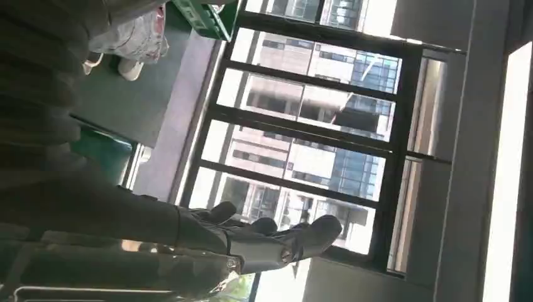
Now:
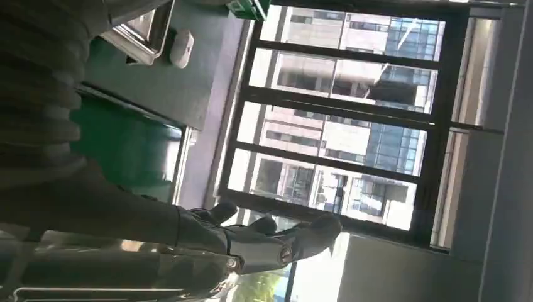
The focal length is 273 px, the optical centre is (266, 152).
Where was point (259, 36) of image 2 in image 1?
[230, 56]
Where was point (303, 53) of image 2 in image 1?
[273, 76]
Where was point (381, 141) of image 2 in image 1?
[346, 165]
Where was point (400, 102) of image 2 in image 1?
[363, 130]
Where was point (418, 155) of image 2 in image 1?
[378, 180]
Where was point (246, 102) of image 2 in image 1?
[213, 121]
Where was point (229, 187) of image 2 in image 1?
[191, 206]
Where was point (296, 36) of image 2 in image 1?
[267, 60]
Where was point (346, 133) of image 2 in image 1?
[312, 156]
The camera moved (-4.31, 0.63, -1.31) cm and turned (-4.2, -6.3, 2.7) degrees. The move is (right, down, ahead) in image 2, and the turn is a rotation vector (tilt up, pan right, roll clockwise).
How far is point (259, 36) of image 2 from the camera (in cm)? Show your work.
Same point in image 1: (230, 56)
Lens distortion: small
Without the rotation = (230, 56) rotated by (4.2, 6.3, -2.7) degrees = (255, 35)
Parallax in x = 255 - 259 = -4 px, too small to triangulate
Estimated depth: about 317.2 cm
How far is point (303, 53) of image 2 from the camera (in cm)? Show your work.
Same point in image 1: (273, 76)
Lens distortion: small
Without the rotation = (273, 76) rotated by (4.2, 6.3, -2.7) degrees = (300, 52)
Parallax in x = 300 - 303 = -3 px, too small to triangulate
Estimated depth: about 300.9 cm
